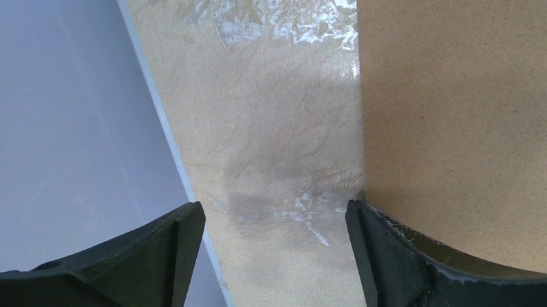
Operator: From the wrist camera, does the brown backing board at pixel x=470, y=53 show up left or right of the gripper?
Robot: right
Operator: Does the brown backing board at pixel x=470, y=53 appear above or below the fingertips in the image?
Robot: above
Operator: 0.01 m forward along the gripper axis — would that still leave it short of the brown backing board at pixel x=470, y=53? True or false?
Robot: true
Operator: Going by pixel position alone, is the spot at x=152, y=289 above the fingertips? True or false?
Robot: false
